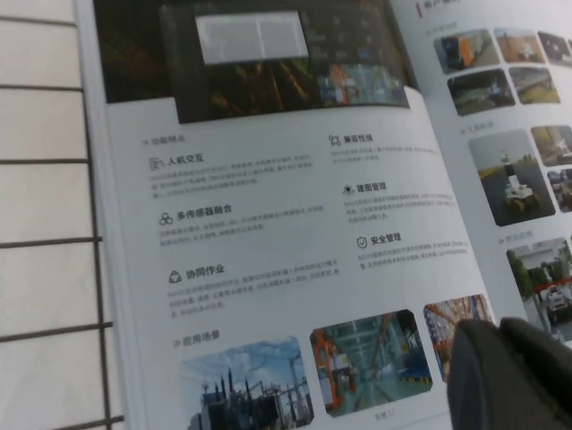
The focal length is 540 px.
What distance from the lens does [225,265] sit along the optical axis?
0.266m

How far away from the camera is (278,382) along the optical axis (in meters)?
0.254

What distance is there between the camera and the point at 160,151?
277 mm

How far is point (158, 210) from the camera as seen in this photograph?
266 mm

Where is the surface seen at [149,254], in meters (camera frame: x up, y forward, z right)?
(-0.019, 0.257, -0.064)

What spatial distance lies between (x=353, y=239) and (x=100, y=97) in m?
0.150

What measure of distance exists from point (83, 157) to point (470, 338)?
23.4cm

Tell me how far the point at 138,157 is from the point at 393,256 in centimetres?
14.4

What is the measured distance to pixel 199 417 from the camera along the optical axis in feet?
0.785

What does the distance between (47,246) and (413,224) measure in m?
0.193

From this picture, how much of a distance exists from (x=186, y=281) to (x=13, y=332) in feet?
0.255

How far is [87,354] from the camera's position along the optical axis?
9.80 inches

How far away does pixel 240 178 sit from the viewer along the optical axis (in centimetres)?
28.5

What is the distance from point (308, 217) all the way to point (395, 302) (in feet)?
0.212

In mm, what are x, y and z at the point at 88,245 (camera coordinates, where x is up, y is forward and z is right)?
(-15, 267, -97)

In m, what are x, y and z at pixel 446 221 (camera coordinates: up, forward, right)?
(-0.004, 0.321, 0.094)

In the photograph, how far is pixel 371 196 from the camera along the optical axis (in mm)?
308

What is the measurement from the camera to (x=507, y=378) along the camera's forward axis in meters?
0.085
